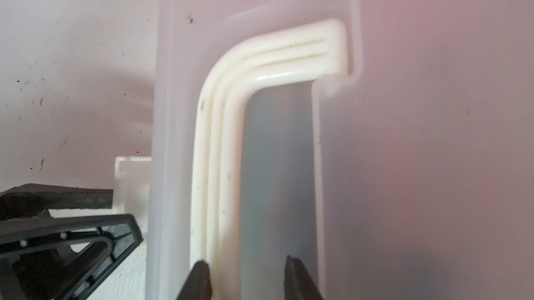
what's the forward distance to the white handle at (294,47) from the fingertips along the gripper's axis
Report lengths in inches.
Roughly 1.2 inches
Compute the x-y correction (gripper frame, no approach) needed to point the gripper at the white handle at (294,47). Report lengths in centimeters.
1.8 centimeters to the right, 6.1 centimeters up
